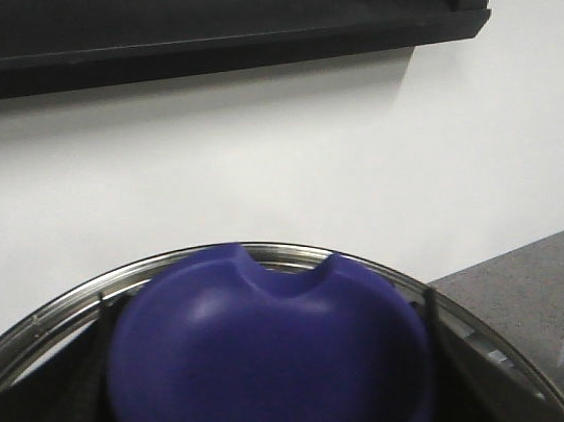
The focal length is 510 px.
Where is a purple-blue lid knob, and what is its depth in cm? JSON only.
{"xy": [241, 361], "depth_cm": 8.9}
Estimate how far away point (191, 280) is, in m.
0.10
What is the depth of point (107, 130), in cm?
37.8
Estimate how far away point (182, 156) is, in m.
0.41
